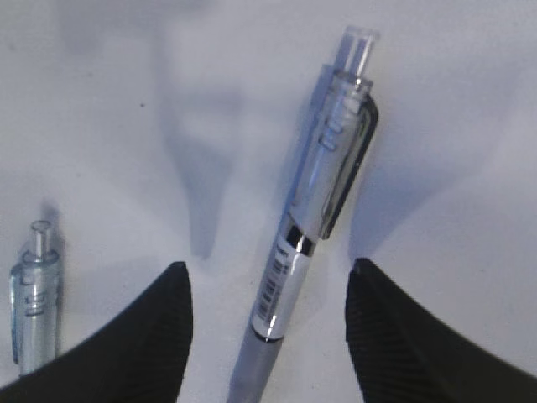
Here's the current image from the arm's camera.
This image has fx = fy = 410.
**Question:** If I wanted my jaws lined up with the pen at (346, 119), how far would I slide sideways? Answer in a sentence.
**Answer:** The lateral offset of the pen at (346, 119) from the gripper fingertips is 2.1 centimeters to the right.

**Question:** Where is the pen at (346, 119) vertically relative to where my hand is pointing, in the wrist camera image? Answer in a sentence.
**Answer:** To line the gripper up with the pen at (346, 119) in its own frame, it must move 4.5 centimeters up.

